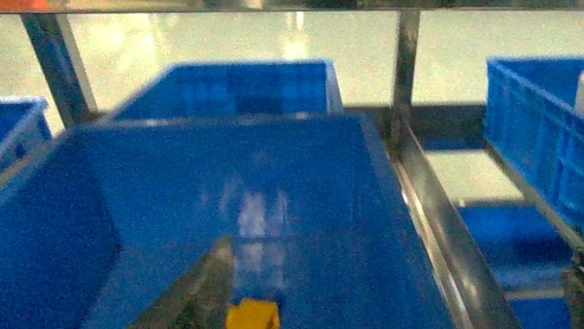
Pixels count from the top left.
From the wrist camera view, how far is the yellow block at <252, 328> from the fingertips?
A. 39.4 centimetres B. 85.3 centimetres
A

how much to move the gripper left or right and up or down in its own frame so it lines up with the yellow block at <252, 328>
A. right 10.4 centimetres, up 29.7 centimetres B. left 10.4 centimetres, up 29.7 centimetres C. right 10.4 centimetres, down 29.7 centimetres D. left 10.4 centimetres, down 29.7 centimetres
D

